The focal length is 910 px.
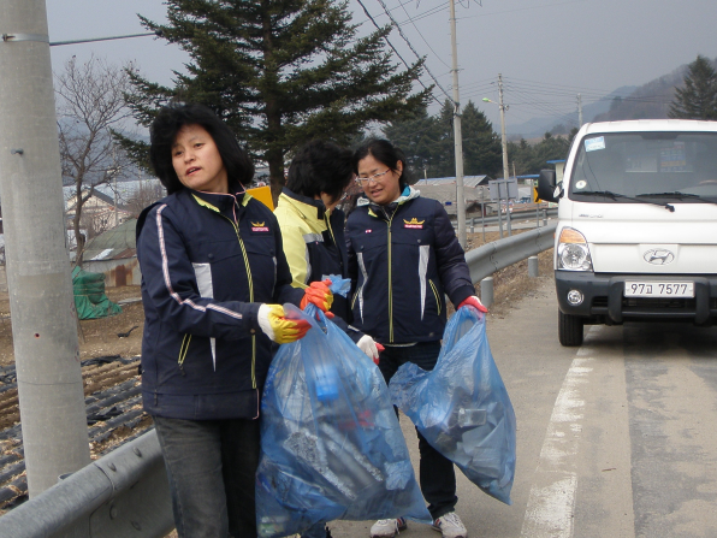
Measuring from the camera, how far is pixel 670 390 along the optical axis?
7.06 m

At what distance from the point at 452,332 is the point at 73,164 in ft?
111

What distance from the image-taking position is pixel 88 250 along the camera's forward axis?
5623 centimetres

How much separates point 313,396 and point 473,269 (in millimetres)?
8089

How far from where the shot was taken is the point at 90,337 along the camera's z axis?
87.7 feet

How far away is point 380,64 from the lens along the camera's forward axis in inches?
1245

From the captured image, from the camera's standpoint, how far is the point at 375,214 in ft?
14.5

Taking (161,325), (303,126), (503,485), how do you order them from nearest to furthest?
1. (161,325)
2. (503,485)
3. (303,126)

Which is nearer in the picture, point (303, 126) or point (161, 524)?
point (161, 524)

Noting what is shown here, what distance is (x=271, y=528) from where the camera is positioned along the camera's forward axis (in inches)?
121

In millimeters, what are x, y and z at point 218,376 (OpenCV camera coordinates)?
(-439, 334, 2837)

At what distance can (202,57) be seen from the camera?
29.1 meters

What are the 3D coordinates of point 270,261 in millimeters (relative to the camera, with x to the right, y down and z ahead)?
(-296, -24, 3031)

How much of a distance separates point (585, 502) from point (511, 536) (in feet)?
1.96

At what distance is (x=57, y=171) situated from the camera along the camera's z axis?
2.95 meters

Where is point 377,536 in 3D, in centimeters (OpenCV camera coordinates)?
(8, 122, 419)

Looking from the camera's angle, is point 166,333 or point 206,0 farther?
point 206,0

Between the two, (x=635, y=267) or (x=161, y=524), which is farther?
(x=635, y=267)

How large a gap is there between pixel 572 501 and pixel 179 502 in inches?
96.4

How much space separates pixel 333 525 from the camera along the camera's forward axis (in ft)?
14.5

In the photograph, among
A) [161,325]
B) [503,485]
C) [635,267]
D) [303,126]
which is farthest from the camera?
[303,126]

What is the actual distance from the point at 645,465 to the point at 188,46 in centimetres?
2694

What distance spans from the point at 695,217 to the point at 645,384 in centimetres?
182
